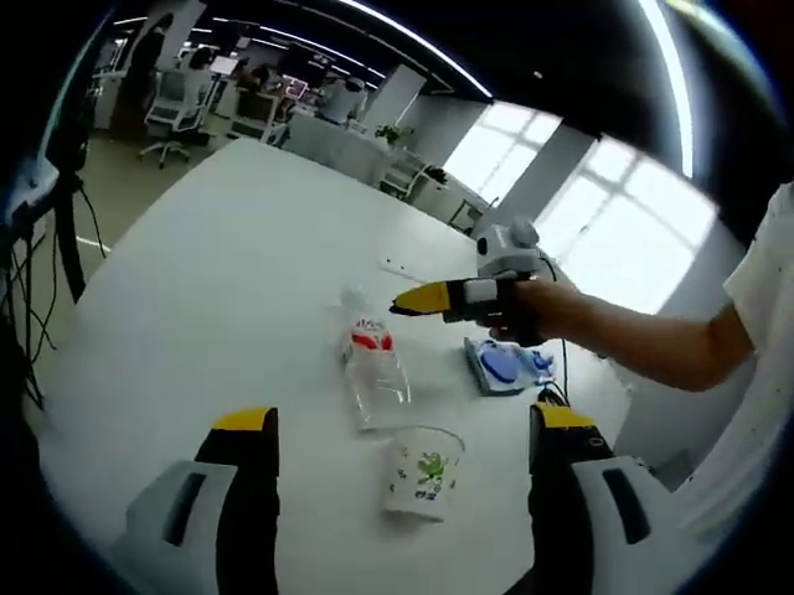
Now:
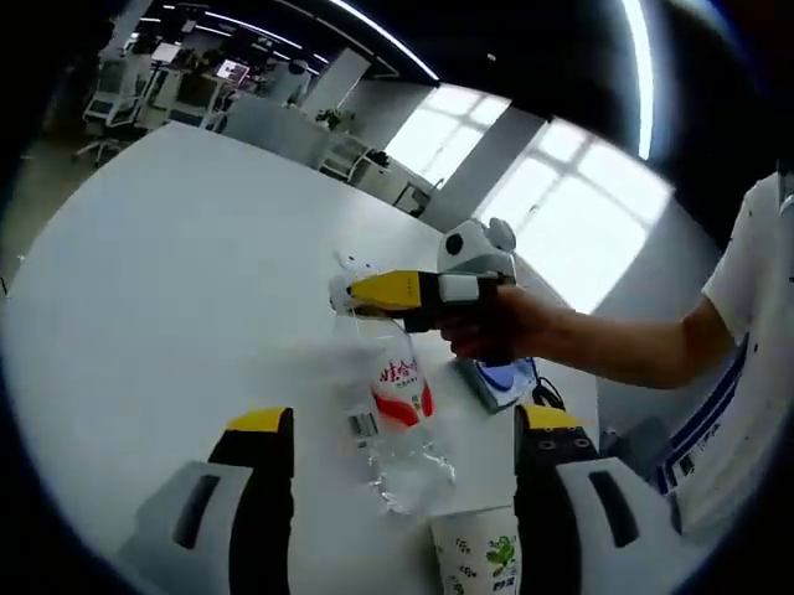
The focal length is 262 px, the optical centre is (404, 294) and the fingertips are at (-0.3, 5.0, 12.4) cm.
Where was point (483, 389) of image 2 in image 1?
[480, 375]
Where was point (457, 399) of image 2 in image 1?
[457, 385]
